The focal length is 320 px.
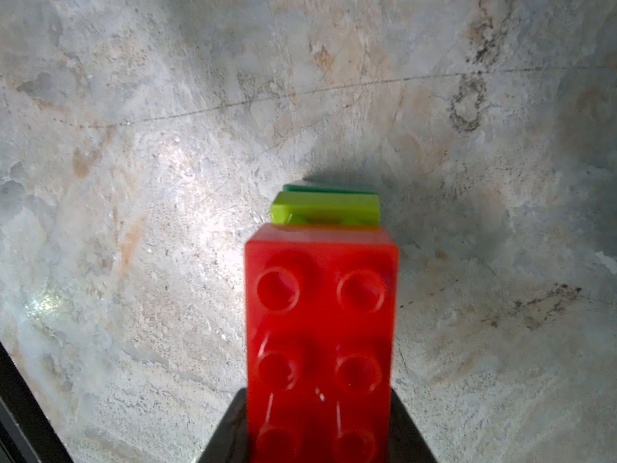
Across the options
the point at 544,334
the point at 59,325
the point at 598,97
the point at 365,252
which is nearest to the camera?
the point at 365,252

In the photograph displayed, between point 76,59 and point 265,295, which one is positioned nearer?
point 265,295

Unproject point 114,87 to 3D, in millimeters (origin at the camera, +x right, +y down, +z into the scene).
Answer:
(-85, -59, 139)

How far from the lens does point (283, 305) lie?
7.0 cm

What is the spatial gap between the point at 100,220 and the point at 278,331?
12.6cm

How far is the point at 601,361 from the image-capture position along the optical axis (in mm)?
141

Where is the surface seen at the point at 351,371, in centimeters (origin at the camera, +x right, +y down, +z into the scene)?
(0.9, 2.8, 7.1)

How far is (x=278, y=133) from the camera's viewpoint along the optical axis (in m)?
0.136

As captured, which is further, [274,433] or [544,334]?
[544,334]

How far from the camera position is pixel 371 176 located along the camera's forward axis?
0.446 feet

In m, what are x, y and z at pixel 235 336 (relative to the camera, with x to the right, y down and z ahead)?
(-0.036, 0.047, 0.158)

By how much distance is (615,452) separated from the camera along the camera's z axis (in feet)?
0.483

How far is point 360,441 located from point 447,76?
0.121 m

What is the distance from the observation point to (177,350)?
0.536ft

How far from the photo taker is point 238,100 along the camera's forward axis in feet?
0.444

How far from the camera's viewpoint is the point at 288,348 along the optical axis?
0.070 metres

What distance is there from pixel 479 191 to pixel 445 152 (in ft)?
0.068

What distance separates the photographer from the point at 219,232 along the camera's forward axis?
148 millimetres

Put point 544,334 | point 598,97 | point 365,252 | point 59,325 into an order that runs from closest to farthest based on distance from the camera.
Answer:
point 365,252 → point 598,97 → point 544,334 → point 59,325

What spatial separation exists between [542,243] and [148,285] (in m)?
0.177

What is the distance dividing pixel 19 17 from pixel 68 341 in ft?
0.472

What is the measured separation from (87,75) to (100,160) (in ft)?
0.112
